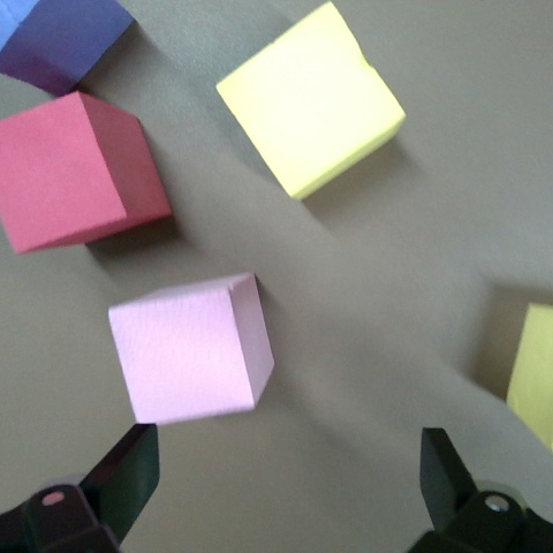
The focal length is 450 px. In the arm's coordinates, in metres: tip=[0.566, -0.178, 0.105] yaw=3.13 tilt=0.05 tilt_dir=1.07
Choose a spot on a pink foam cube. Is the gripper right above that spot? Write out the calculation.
Pink foam cube: pixel (188, 346)
Where the gripper would land: (306, 357)
Gap right in the image ≈ -0.051 m
Gap up in the image ≈ 0.026 m
Image right, in the arm's axes = (cos(yaw), sin(yaw)) = (cos(3.13), sin(3.13)) = (-1.000, 0.012)
Image up, in the arm's axes = (-sin(yaw), cos(yaw)) = (-0.012, -1.000)
Move = gap right × image right + gap up × image up = -0.051 × (-1.000, 0.012) + 0.026 × (-0.012, -1.000) = (0.051, -0.027) m
Target = tip + move = (0.566, -0.178) + (0.051, -0.027) = (0.617, -0.205) m
Length of the move = √(0.051² + (-0.027)²) = 0.058 m
Lined up (within 0.02 m)? 0.058 ≥ 0.02, so no
